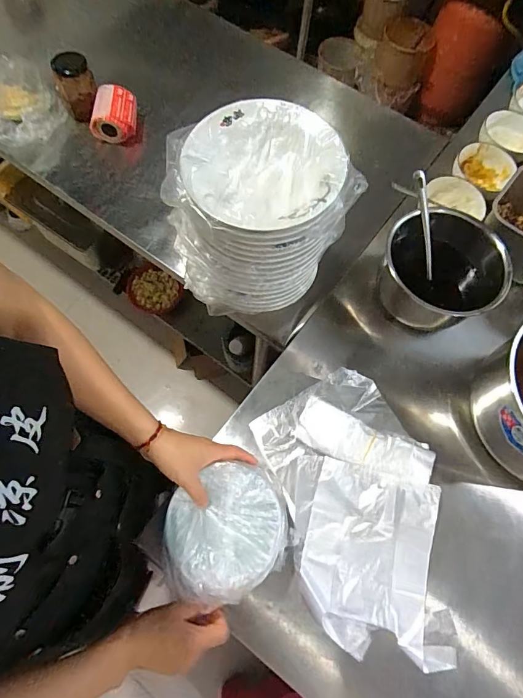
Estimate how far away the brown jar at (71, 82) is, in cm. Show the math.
Opposite edges: (61, 52), (87, 123)
True size ≈ 14.7 cm
Size in the image = √((87 − 61)² + (123 − 52)²) = 76 px
Focal length ≈ 410 px
Depth = focal length × true size ÷ size in the image = 410 × 14.7 ÷ 76 = 79.3 cm
